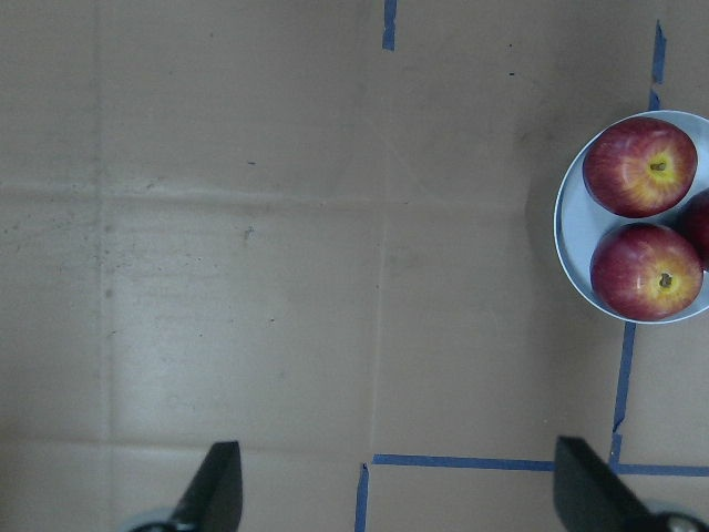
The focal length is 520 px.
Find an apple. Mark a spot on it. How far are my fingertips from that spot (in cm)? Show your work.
Where the fingertips would meet: pixel (394, 451), depth ≈ 16.0 cm
Apple: pixel (640, 163), depth ≈ 38.6 cm
Forward = object depth - fingertip depth = 38.6 - 16.0 = 22.6 cm
Right of the fingertips ≈ 20.1 cm
Down from the fingertips ≈ -13.5 cm
Distance = √(forward² + right² + down²) = √(22.6² + 20.1² + (-13.5)²) = 33.1 cm
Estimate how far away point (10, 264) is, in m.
0.460
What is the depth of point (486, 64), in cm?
44.4
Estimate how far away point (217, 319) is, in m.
0.467
